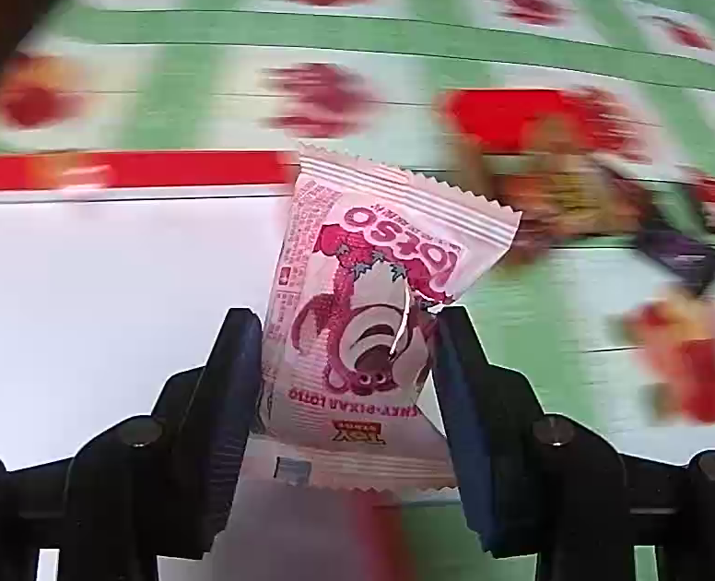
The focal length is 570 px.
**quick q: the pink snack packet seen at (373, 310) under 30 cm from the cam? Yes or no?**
Yes.

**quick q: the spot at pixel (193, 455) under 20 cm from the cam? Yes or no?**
Yes.

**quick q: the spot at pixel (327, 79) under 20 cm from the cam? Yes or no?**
No.

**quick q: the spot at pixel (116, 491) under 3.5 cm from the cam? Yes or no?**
No.

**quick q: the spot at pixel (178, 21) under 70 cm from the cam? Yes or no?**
Yes.

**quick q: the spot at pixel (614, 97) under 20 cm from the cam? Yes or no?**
No.

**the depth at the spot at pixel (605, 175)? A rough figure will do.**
32 cm.

